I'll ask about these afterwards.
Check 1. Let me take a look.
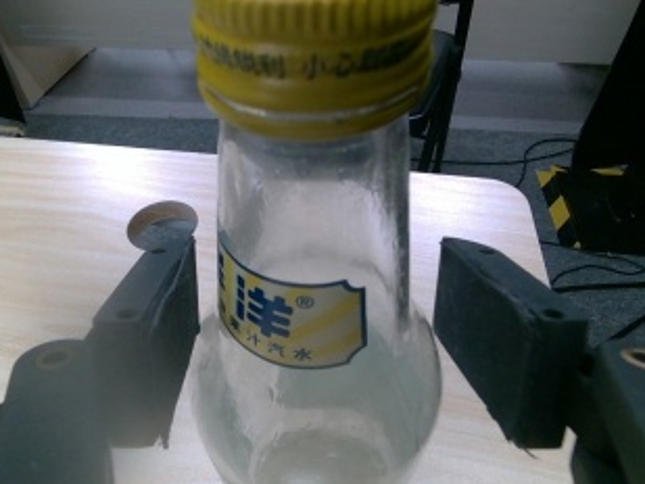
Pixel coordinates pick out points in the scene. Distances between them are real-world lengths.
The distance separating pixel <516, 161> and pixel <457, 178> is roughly 133.5 cm.
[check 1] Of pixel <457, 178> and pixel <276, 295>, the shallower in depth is pixel <276, 295>.
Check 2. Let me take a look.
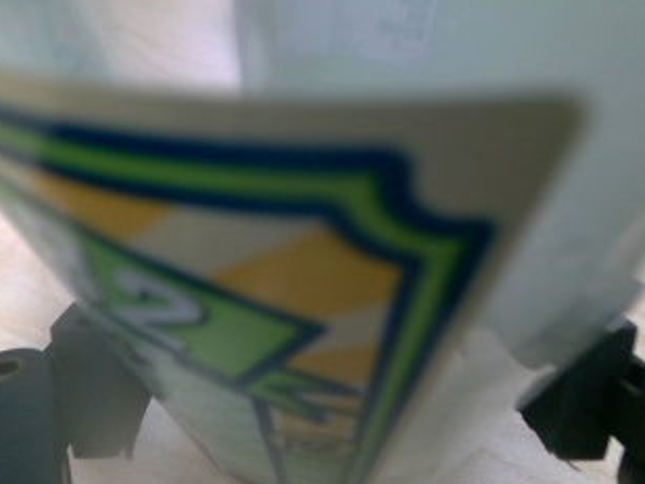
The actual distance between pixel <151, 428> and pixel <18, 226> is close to 9.1 cm.
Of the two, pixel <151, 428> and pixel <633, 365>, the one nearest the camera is pixel <633, 365>.
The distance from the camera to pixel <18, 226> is 14.2 cm.
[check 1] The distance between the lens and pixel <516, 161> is 155.7 cm.
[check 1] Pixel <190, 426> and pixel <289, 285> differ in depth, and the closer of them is pixel <289, 285>.
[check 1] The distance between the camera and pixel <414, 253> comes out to 30.0 cm.
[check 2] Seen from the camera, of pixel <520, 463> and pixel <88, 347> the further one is pixel <520, 463>.
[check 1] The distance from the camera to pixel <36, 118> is 164.2 cm.
